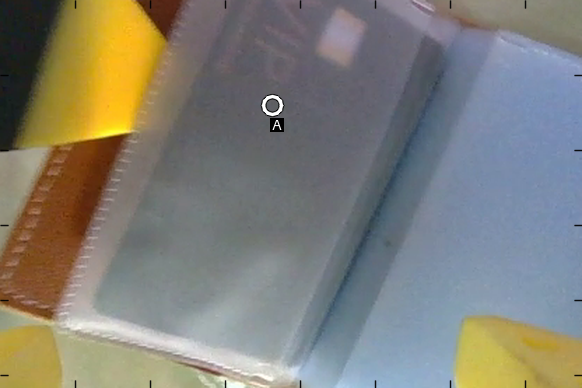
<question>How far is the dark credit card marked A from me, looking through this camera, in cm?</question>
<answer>Approximately 11.4 cm.</answer>
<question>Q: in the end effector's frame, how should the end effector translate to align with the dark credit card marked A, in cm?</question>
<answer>Translate 0.3 cm right and 3.0 cm up.</answer>
